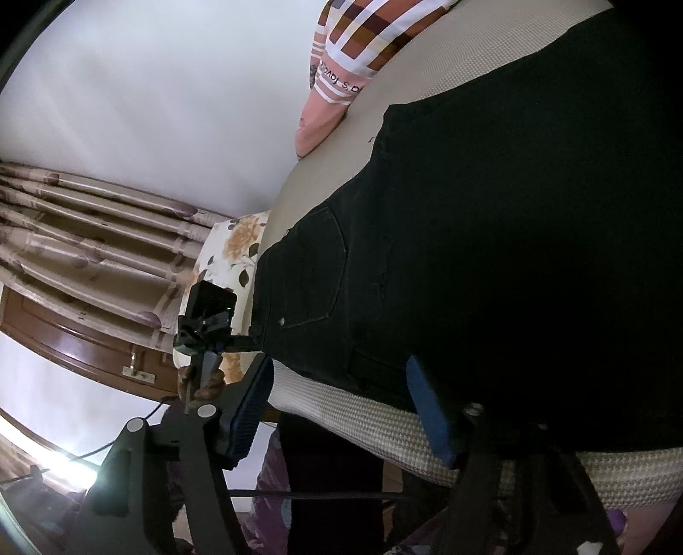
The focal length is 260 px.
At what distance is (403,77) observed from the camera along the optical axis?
0.828 feet

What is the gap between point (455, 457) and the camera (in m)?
0.062

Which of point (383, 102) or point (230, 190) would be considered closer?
point (383, 102)

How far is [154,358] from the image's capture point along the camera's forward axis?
1.010 m

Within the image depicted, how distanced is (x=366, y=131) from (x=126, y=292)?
1175mm

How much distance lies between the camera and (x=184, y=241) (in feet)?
3.466

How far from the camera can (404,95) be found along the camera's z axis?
9.53 inches

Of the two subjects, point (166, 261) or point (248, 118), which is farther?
point (166, 261)

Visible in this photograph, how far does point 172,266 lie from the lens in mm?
1018

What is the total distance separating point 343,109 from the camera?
0.407 meters

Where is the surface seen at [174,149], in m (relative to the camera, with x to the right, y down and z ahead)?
(-0.632, -0.535, 0.757)

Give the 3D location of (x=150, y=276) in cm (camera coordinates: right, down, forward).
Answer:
(-87.1, -5.5, 98.5)

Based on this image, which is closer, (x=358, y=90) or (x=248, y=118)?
(x=358, y=90)

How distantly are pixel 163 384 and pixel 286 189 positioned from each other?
3.526 ft

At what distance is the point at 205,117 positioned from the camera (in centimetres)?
63.5

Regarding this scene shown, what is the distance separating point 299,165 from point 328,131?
21.8 cm

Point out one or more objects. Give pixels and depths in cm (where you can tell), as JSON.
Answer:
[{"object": "pants", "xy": [491, 256]}, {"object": "floral pillow", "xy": [231, 256], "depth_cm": 83.6}]

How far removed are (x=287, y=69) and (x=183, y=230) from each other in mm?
868
